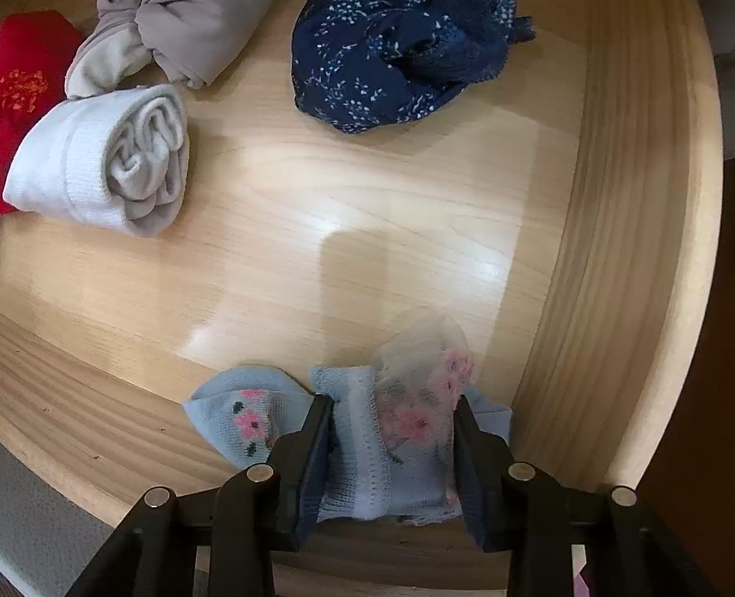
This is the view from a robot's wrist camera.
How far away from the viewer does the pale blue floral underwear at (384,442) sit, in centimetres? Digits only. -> 10.6
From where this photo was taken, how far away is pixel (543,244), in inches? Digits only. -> 5.9
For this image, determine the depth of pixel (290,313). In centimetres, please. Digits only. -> 15.3
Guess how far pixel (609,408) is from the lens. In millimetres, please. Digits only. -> 82
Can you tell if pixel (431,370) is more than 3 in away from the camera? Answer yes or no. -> yes
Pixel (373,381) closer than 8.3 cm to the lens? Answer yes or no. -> no
